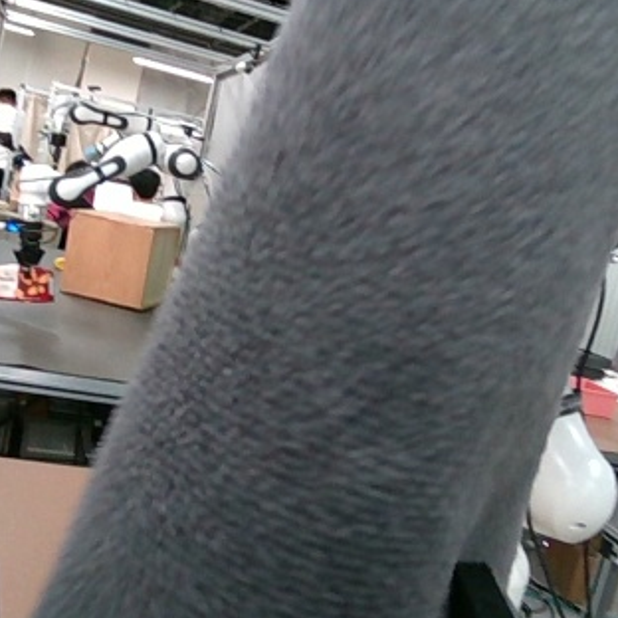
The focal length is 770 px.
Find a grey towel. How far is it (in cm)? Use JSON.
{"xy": [409, 298], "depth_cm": 11.3}
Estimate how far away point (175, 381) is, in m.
0.116
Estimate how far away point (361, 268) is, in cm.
11.2
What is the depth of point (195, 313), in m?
0.116
